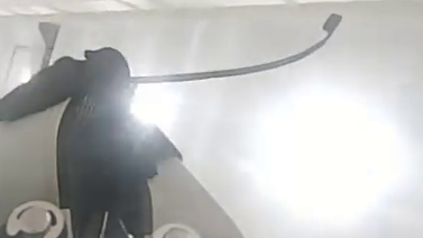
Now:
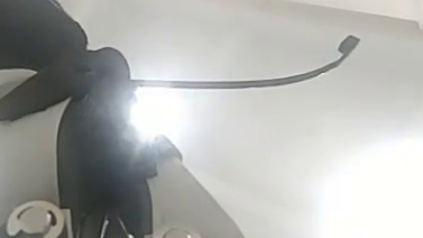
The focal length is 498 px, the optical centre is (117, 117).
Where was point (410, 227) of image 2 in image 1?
out of view
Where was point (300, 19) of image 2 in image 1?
out of view
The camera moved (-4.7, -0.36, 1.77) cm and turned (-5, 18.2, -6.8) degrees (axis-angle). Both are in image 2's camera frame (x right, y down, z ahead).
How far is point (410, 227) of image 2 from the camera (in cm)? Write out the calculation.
In image 1: out of view, so can't triangulate
Depth: about 445.2 cm
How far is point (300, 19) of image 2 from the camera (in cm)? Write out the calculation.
In image 1: out of view, so can't triangulate
Depth: about 488.3 cm
